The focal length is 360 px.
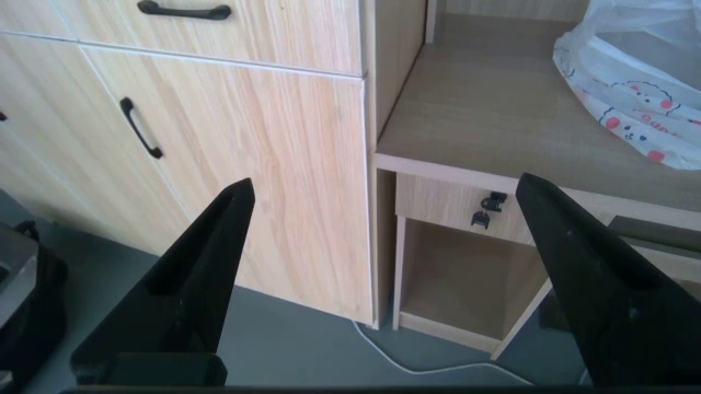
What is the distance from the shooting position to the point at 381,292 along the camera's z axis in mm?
843

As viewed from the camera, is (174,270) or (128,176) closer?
(174,270)

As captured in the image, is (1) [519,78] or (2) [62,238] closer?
(1) [519,78]

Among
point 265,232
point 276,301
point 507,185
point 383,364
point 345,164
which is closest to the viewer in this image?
point 507,185

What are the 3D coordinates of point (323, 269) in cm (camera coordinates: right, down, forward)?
(-5.6, 14.2, 77.1)

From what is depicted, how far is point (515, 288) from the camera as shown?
826 mm

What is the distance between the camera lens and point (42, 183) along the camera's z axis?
92.5cm

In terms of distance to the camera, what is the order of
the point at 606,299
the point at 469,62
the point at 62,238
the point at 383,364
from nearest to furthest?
1. the point at 606,299
2. the point at 469,62
3. the point at 383,364
4. the point at 62,238

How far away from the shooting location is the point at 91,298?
106.3cm

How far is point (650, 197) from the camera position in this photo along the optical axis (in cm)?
41.9

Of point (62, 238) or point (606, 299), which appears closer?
point (606, 299)

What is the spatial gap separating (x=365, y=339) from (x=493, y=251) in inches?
16.75

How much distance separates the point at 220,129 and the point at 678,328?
558mm

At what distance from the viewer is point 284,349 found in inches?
38.14

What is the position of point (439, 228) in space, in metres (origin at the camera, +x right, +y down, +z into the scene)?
(0.259, 0.071, 1.035)

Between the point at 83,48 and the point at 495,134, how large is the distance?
23.55 inches

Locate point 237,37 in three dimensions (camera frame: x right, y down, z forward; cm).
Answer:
(-13.3, -19.6, 42.1)

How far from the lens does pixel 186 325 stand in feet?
0.27

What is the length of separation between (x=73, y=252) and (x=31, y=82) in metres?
0.75

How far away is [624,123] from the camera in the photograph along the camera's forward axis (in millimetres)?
464

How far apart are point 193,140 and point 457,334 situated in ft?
2.48

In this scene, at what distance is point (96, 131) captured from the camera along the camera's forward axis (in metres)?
0.66

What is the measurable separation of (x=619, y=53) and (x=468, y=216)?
0.27 meters
